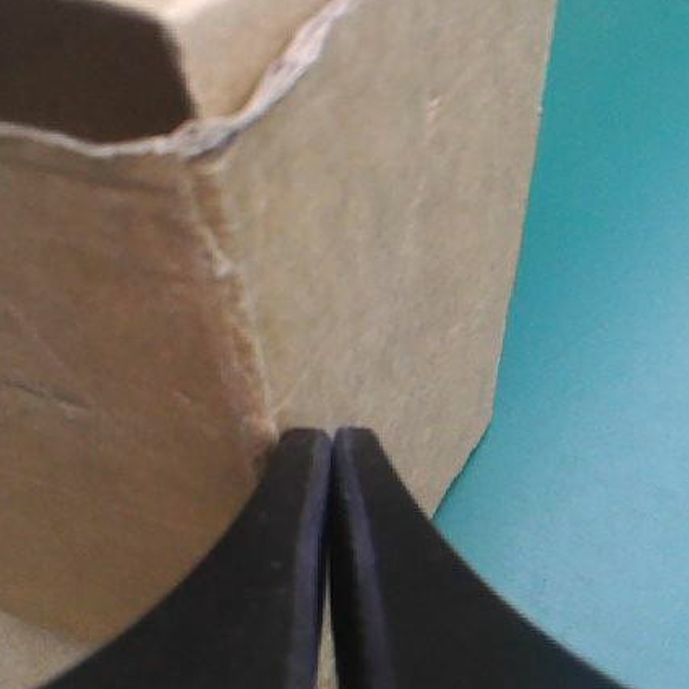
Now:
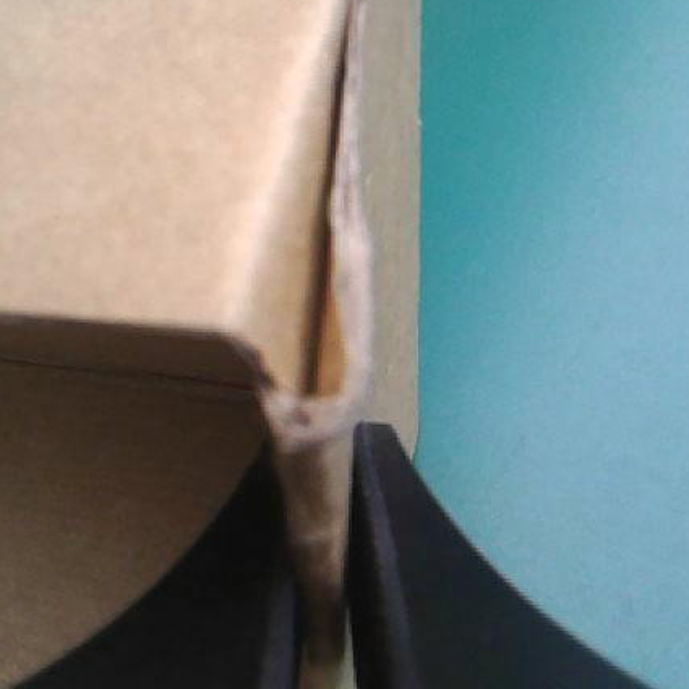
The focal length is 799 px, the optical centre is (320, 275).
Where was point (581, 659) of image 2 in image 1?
on the gripper
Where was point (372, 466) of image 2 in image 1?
on the gripper
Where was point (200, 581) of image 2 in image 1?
on the gripper
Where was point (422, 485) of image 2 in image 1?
on the gripper
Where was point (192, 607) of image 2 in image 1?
on the gripper
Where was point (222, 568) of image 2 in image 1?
on the gripper
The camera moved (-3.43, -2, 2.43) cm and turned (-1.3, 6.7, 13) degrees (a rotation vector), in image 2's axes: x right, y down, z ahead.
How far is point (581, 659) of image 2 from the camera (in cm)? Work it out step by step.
Same point in image 1: it moves with the camera, so can't triangulate
Depth by eye ≈ 6.6 cm
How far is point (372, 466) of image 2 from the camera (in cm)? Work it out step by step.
Same point in image 1: it moves with the camera, so can't triangulate
Depth by eye ≈ 10.4 cm
